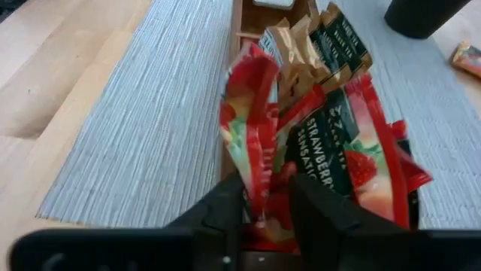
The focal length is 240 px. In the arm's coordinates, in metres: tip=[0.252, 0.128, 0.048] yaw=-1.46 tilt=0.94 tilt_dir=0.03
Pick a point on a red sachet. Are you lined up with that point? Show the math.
Red sachet: at (252, 129)
Spot straight below the gripper: (265, 178)
Gap right in the image ≈ -0.007 m
Gap up in the image ≈ 0.015 m
Image right, in the arm's axes = (cos(yaw), sin(yaw)) = (cos(-1.46), sin(-1.46)) = (0.111, -0.994)
Image up, in the arm's axes = (-sin(yaw), cos(yaw)) = (0.994, 0.111)
Move = gap right × image right + gap up × image up = -0.007 × (0.111, -0.994) + 0.015 × (0.994, 0.111) = (0.014, 0.009) m
Target = tip + move = (0.252, 0.128) + (0.014, 0.009) = (0.266, 0.137) m
Length of the move = √(0.014² + 0.009²) = 0.017 m
Lined up (within 0.02 m)? 0.017 < 0.02, so yes
